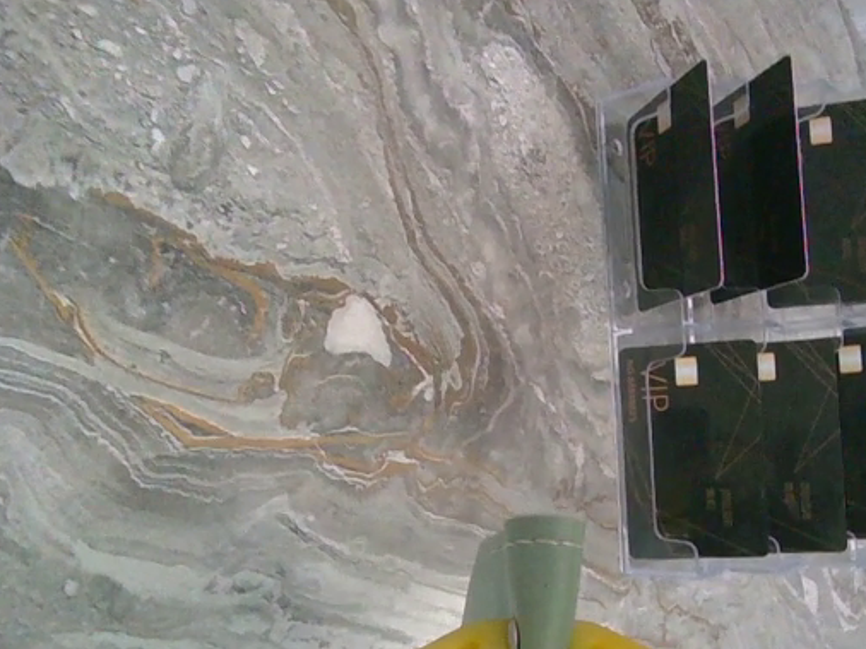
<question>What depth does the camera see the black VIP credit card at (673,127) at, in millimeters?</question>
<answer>Depth: 261 mm.</answer>
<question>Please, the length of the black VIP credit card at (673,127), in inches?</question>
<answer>My estimate is 3.2 in.</answer>
